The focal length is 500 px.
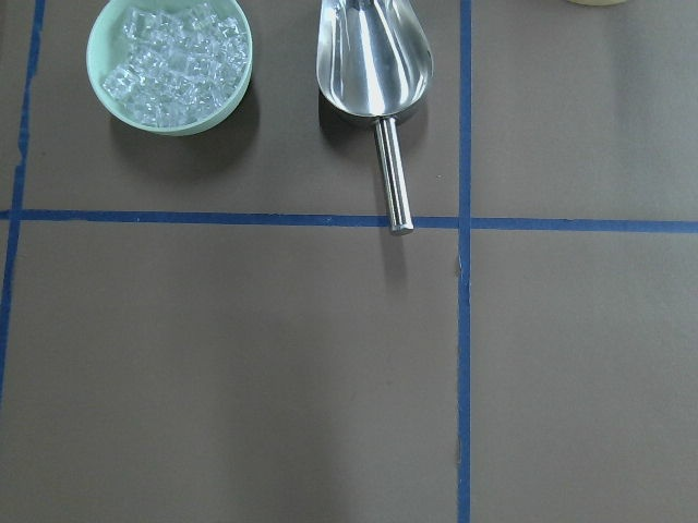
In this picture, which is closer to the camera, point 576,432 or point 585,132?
point 576,432

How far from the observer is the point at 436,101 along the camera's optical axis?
45.1 cm

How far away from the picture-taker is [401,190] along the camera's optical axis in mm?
389

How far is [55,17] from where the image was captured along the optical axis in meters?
0.473

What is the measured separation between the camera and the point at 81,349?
43.7 centimetres

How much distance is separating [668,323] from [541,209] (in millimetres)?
141

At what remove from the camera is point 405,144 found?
448 millimetres

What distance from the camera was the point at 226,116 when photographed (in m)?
0.424

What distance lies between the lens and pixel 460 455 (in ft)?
1.368

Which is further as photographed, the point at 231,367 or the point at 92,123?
the point at 92,123

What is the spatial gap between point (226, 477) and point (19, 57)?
42.9cm

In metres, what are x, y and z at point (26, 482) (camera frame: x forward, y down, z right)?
(0.426, 0.189, -0.275)

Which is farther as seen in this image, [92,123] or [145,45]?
[92,123]

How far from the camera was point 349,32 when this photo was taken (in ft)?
1.423

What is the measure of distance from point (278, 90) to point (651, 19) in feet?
1.127

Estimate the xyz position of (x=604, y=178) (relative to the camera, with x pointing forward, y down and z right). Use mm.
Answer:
(439, -71, 221)

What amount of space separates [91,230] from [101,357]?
113 millimetres

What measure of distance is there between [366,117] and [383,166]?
0.042 metres

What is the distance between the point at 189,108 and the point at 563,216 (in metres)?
0.331

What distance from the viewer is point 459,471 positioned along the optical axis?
41.6 cm

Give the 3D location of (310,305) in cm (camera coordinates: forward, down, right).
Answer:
(43.5, 4.0, -3.5)
